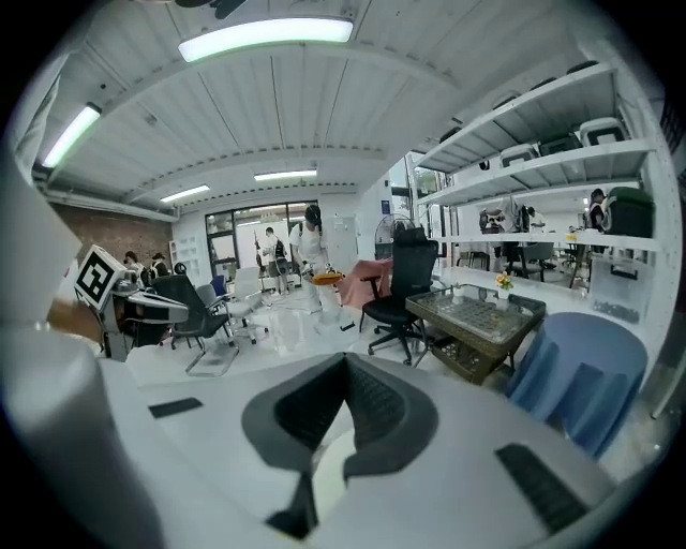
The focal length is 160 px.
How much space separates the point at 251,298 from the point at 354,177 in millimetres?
4038

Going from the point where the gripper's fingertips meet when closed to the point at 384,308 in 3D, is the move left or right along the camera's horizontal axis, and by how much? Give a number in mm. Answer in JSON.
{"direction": "right", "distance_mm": 342}

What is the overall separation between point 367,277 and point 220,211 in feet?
16.795

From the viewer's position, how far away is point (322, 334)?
64.48 inches

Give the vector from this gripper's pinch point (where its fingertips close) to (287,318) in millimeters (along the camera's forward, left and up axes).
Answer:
(2358, 942, -684)

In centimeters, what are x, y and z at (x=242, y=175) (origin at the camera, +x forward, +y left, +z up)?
(301.5, 239.1, 224.8)

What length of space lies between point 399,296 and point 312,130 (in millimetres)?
2772

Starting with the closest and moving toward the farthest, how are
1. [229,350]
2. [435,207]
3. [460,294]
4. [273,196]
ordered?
1. [460,294]
2. [229,350]
3. [273,196]
4. [435,207]

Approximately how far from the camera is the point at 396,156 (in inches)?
104.90

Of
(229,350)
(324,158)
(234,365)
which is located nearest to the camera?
(234,365)

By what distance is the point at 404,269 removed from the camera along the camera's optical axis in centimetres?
161.9

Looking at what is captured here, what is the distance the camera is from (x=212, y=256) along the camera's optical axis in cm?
426.2

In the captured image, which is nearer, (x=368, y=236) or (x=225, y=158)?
(x=225, y=158)

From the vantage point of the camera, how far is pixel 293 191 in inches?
172.71

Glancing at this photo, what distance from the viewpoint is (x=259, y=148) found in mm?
2249

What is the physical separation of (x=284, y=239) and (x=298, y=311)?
2.855 metres

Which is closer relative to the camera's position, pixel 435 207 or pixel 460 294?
pixel 460 294

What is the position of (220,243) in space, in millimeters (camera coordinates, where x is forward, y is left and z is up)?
(4277, 3959, 913)

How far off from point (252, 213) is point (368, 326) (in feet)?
15.361

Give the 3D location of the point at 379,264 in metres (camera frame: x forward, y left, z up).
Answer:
(1.728, -0.357, 0.095)

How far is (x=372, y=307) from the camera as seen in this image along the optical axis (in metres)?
1.466

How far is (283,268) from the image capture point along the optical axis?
13.243 feet

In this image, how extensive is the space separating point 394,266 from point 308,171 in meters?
2.508

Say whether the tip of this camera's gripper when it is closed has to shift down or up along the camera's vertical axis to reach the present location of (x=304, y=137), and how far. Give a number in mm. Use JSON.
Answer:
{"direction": "up", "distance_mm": 2331}

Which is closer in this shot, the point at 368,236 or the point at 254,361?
the point at 254,361

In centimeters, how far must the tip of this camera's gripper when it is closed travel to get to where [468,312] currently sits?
84.6

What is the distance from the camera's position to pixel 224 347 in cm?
161.4
